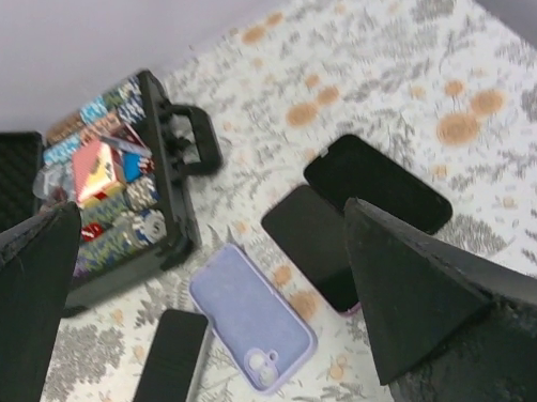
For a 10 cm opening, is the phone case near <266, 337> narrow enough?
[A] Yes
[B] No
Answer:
[A]
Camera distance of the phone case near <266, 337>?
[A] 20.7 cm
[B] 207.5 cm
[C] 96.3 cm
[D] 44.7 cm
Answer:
[D]
